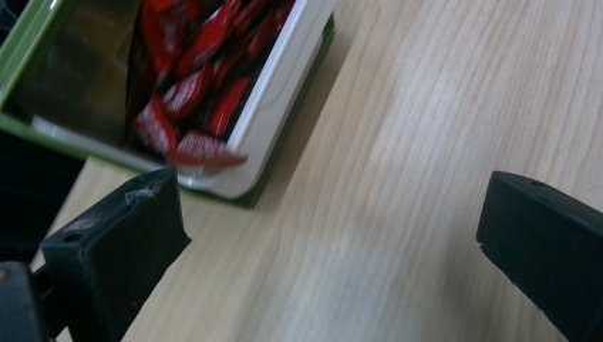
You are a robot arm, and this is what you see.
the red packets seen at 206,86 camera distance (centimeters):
15.0
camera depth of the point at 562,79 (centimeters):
12.7
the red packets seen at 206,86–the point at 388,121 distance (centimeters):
9.6
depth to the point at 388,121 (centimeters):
16.7
